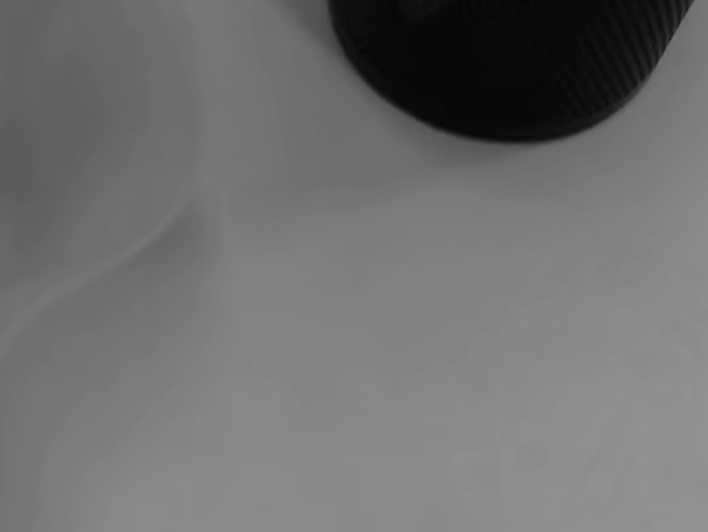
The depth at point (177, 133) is 239 millimeters.
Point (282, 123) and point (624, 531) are 110 millimeters apart.
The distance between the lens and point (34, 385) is 217 millimeters.
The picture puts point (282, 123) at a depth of 244 millimeters.
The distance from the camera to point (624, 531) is 215 millimeters.
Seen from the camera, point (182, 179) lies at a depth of 235 millimeters.
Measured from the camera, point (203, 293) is 227 millimeters away.
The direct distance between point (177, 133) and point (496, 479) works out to 98 millimeters.
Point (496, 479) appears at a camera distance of 217 millimeters.
